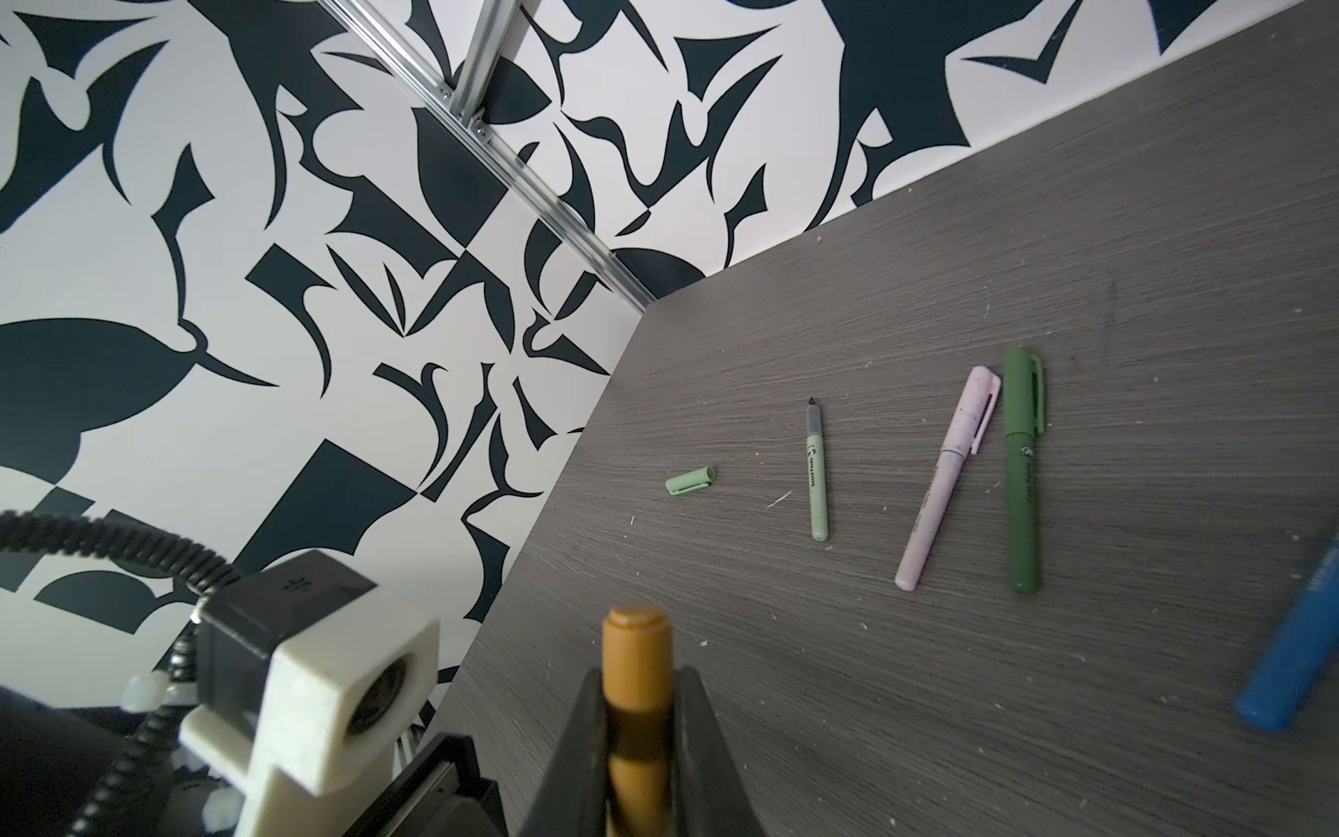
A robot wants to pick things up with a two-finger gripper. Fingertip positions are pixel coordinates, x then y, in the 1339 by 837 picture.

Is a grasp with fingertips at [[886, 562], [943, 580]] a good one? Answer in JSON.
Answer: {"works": false, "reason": "off_balance"}

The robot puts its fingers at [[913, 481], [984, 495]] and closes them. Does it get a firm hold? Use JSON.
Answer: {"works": true}

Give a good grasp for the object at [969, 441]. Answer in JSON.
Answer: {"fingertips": [[923, 474], [980, 483]]}

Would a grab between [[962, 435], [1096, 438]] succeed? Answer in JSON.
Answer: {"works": false, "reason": "blocked"}

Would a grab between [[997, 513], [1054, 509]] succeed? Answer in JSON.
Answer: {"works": true}

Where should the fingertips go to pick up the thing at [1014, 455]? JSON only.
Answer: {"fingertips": [[986, 465], [1064, 458]]}

